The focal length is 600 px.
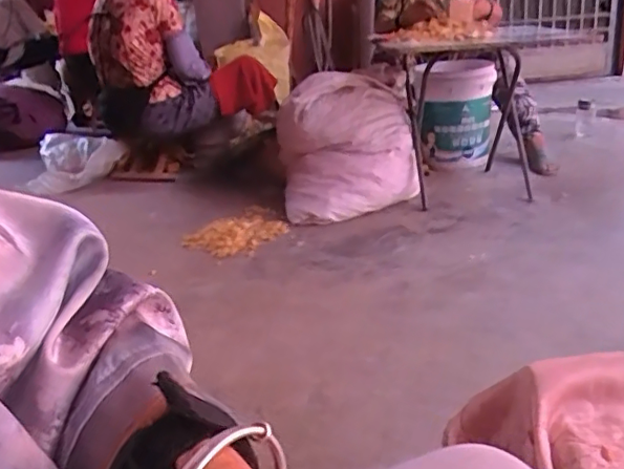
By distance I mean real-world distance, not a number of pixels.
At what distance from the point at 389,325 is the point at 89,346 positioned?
1075 mm

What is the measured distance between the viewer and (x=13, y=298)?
239mm

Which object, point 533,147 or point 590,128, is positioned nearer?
point 533,147

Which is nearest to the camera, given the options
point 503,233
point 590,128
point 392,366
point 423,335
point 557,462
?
point 557,462

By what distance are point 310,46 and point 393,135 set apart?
37.10 inches

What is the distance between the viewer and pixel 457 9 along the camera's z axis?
1914 mm

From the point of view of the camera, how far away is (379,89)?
1848 millimetres

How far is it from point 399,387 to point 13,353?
32.27 inches

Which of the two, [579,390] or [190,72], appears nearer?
[579,390]

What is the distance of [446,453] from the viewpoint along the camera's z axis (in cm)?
37.6

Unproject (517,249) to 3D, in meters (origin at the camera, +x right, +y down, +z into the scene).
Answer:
(0.508, 0.036, 1.463)

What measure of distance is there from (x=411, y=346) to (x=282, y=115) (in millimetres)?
909

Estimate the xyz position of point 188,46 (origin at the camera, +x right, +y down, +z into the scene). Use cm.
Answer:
(-41.4, -62.9, 201.2)

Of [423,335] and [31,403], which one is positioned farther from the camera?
[423,335]

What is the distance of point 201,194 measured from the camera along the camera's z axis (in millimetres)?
2119

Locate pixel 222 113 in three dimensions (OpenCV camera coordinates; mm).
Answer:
(-306, -415, 2064)

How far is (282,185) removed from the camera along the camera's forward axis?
72.25 inches

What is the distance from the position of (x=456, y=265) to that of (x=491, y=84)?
35.73 inches

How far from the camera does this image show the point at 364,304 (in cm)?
135.3

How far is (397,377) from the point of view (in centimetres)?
102.2

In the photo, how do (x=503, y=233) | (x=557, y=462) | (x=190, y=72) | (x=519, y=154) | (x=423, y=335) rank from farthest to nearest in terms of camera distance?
1. (x=519, y=154)
2. (x=190, y=72)
3. (x=503, y=233)
4. (x=423, y=335)
5. (x=557, y=462)

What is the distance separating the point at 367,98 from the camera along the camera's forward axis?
74.32 inches

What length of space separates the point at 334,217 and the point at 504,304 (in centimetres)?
60.8
